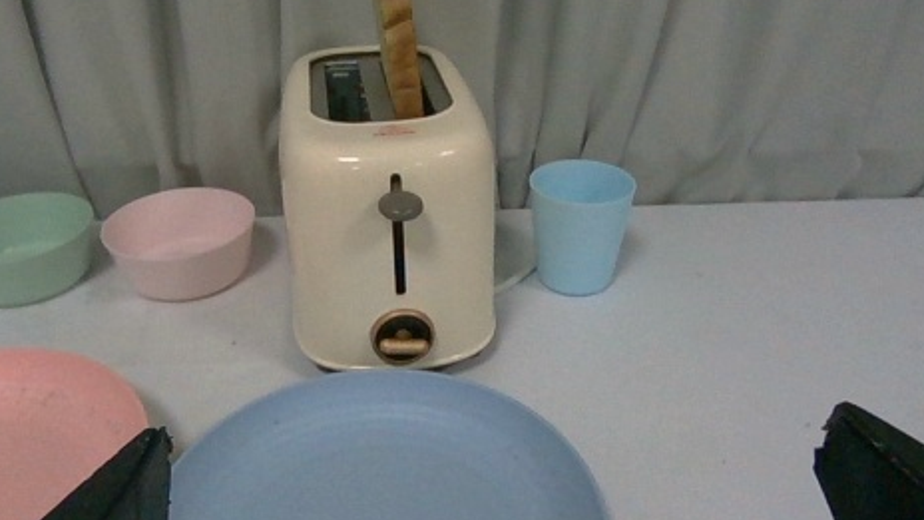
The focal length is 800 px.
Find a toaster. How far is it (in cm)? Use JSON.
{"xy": [385, 194], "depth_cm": 44.3}
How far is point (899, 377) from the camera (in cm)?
51.2
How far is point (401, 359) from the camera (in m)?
0.49
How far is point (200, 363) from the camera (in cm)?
53.1
